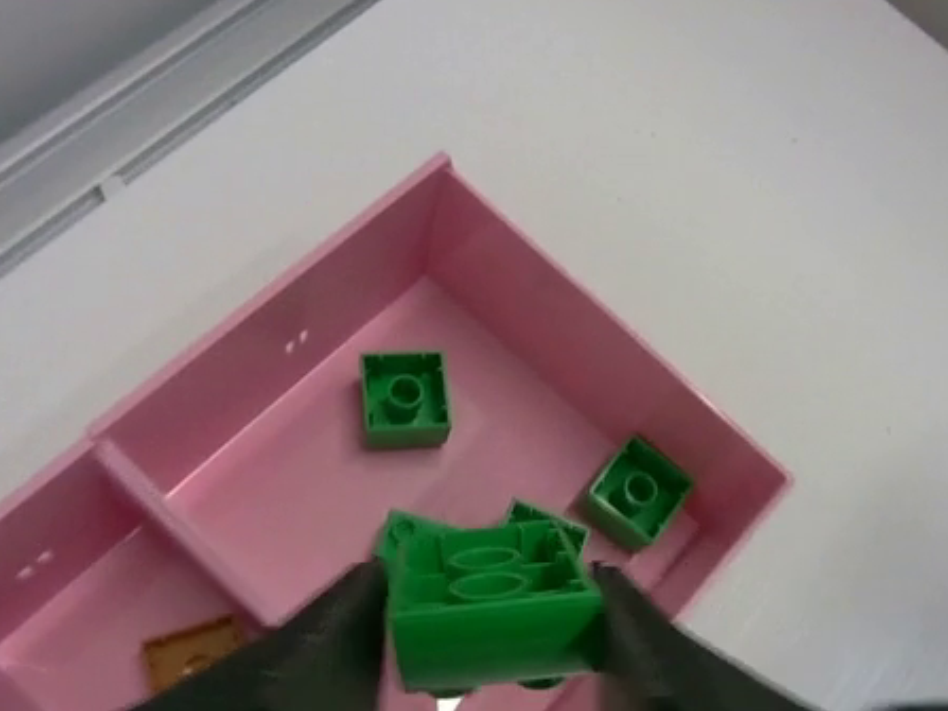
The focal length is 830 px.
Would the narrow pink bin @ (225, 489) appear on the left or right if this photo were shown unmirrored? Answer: left
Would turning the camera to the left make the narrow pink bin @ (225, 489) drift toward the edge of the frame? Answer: no
